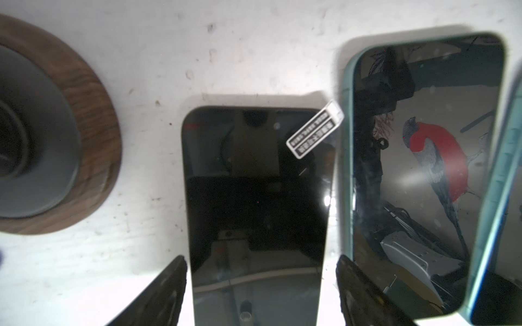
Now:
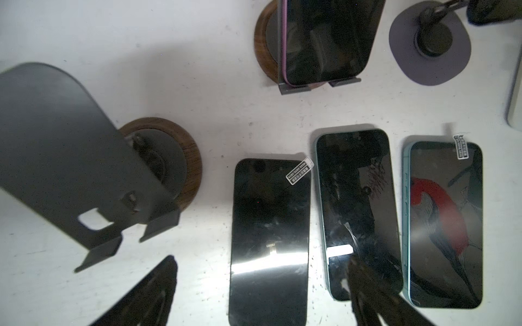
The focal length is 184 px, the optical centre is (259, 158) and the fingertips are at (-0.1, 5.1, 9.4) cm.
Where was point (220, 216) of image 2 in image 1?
[167, 214]
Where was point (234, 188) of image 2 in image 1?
[184, 166]
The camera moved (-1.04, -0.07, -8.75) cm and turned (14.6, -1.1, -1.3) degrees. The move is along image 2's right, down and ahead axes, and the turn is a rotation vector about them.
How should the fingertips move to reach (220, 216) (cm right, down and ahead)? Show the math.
Same point in image 1: (167, 214)
Lens distortion: small
Corrected for the turn = (167, 214) rotated by (-14.6, 1.1, 1.3) degrees = (159, 268)
Parallax in x = 159 - 220 = -61 px
Pixels from centre = 159 - 259 = -100 px
Depth = (focal length * move right - pixels from centre * move ahead) / parallax = (184 * (-1.04) - (-100) * (-8.75)) / (-61) = (-191.36 - 875) / (-61) = -1066.36 / (-61) = 17.5 cm
Right of the camera ~ -3.8 cm
Down from the camera ~ 5.2 cm
From the fingertips = (right, down, depth) - fingertips = (-3.8, 5.2, 17.5) - (-0.1, 5.1, 9.4) = (-3.7, 0.1, 8.1) cm
Between the fingers? no
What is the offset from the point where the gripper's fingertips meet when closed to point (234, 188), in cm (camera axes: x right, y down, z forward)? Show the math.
Same point in image 1: (184, 166)
Lens distortion: small
Corrected for the turn = (184, 166) rotated by (-14.6, 1.1, 1.3) degrees = (184, 213)
Parallax in x = 184 - 234 = -50 px
Pixels from centre = 184 - 259 = -75 px
Depth = (focal length * move right - pixels from centre * move ahead) / parallax = (184 * (-1.04) - (-75) * (-8.75)) / (-50) = (-191.36 - 656.25) / (-50) = -847.61 / (-50) = 17.0 cm
Right of the camera ~ -2.3 cm
Down from the camera ~ 2.5 cm
From the fingertips = (right, down, depth) - fingertips = (-2.3, 2.5, 17.0) - (-0.1, 5.1, 9.4) = (-2.2, -2.6, 7.6) cm
Between the fingers? no
